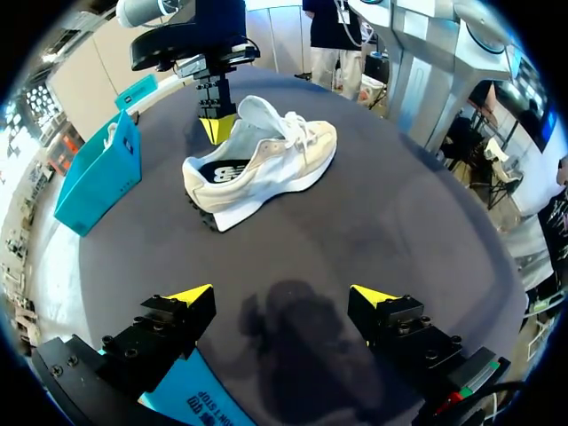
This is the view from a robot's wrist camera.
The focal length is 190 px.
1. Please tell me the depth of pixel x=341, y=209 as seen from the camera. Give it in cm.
29.8
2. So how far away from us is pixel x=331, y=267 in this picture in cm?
25.5
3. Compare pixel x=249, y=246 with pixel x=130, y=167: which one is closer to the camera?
pixel x=249, y=246
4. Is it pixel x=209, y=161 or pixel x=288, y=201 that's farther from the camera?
pixel x=288, y=201
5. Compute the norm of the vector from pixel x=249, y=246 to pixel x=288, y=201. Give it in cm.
9.8
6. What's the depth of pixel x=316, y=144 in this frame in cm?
29.0
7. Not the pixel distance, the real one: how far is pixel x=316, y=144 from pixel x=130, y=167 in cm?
44.4
